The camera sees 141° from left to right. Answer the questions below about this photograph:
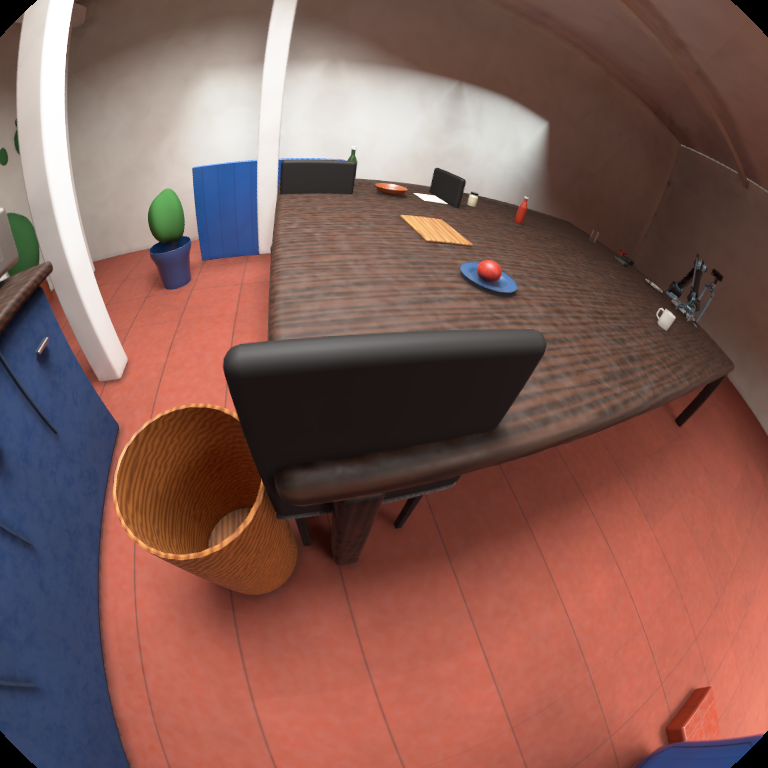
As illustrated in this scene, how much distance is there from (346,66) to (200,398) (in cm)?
316.0

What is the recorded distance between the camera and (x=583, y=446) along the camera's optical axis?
1.569m

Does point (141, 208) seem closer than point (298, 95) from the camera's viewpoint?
No

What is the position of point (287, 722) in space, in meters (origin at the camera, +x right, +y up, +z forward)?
(-0.318, -1.115, 0.550)

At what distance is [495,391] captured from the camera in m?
0.470

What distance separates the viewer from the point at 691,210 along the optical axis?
3.058 metres

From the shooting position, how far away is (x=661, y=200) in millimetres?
3613

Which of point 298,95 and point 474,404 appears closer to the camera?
point 474,404

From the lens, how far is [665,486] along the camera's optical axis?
1414mm

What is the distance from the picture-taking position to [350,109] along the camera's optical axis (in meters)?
2.208

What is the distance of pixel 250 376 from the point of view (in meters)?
0.314

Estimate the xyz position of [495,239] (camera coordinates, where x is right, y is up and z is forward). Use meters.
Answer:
(0.596, 0.772, 1.472)

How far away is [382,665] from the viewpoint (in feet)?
2.494

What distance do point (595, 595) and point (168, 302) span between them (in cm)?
319.5

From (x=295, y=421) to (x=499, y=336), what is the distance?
0.970 feet

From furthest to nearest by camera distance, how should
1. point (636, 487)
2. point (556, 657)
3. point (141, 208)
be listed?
1. point (141, 208)
2. point (636, 487)
3. point (556, 657)

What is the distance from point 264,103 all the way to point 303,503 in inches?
106.37

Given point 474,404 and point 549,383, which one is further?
point 549,383

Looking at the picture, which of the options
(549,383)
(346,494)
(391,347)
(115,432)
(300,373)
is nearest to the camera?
(300,373)

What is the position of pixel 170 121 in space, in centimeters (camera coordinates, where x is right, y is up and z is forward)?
(-203.2, 249.8, 170.2)

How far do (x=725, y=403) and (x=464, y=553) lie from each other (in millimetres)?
4539

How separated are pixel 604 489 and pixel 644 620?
800mm

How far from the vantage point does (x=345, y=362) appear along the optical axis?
0.341 metres
